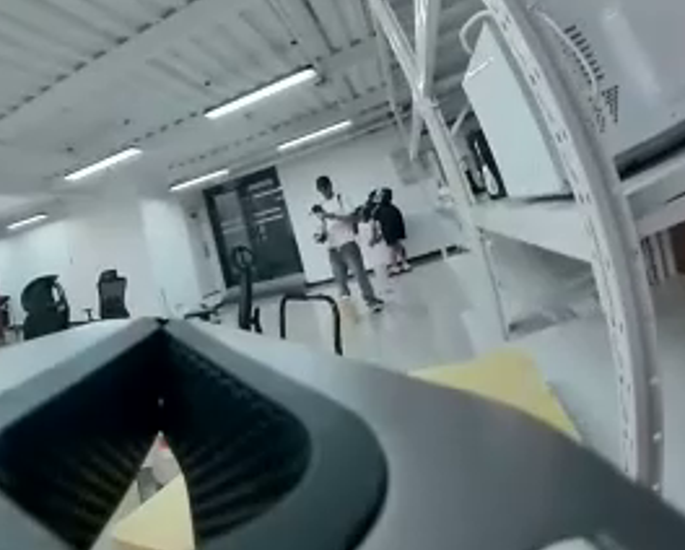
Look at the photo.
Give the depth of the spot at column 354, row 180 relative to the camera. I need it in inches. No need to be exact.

about 203 in

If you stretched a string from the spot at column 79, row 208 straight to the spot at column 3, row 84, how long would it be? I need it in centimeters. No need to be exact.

about 247 cm

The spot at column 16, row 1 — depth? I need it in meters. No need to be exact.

about 1.35 m

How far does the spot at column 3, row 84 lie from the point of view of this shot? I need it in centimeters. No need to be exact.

about 210 cm

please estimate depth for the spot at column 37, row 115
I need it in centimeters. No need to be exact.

about 254 cm

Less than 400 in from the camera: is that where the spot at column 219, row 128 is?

yes

